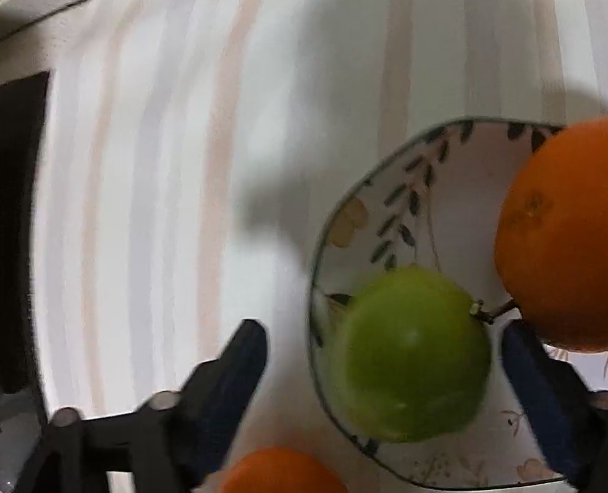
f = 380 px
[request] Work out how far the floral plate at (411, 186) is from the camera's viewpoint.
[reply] roughly 13.8 cm
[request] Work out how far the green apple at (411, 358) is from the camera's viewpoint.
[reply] roughly 10.5 cm
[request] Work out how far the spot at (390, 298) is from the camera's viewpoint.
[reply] roughly 11.5 cm
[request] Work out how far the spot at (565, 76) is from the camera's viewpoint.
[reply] roughly 13.8 cm
